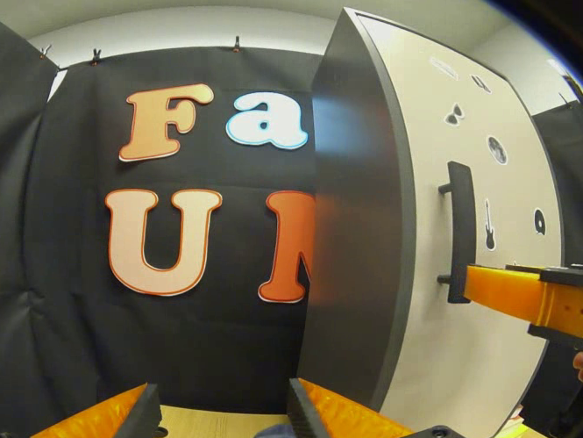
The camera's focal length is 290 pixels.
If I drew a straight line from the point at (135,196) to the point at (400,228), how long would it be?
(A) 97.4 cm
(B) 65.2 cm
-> B
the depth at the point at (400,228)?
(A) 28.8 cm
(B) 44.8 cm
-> A
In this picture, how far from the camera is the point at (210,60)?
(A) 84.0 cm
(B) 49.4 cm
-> A
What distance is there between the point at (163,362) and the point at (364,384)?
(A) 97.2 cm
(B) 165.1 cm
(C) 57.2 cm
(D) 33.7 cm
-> C
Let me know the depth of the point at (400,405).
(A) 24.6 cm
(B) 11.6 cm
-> A
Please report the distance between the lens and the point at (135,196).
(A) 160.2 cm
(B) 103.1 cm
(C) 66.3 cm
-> C
